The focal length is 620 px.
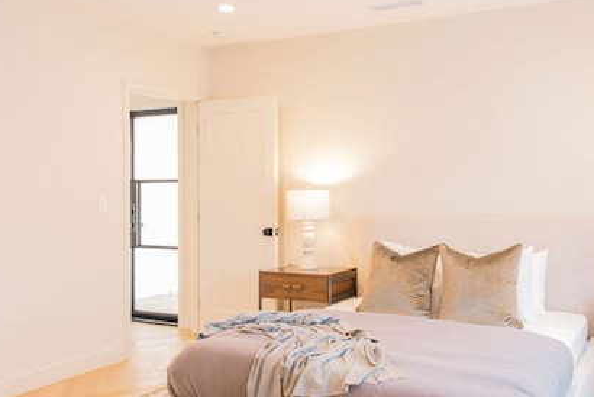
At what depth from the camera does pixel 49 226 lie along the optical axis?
14.9 feet

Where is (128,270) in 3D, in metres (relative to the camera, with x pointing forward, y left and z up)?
(5.13, 1.34, -0.57)

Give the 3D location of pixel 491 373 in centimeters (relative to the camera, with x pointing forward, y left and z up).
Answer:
(251, -80, -72)

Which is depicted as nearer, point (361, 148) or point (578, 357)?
point (578, 357)

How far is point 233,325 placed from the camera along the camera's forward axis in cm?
339

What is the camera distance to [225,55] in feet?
18.9

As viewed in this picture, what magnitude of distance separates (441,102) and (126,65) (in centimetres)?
249

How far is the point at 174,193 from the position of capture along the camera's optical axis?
685cm

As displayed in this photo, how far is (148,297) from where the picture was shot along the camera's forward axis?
286 inches

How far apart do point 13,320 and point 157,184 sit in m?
2.82

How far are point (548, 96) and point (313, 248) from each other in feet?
6.90

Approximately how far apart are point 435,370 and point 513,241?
1.92 meters

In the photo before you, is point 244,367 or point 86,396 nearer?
point 244,367

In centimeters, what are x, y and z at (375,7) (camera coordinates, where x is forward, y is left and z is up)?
(442, -57, 137)

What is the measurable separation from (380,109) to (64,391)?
9.93 feet

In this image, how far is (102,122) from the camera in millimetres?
4889

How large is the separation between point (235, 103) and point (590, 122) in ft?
9.64

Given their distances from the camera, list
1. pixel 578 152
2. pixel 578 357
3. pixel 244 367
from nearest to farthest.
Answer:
1. pixel 244 367
2. pixel 578 357
3. pixel 578 152

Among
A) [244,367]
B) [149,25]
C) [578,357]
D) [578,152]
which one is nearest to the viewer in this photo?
[244,367]

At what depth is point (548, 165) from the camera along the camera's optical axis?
166 inches

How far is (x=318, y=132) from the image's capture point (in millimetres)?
5251

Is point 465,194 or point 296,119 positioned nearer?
point 465,194

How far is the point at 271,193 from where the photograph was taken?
538cm
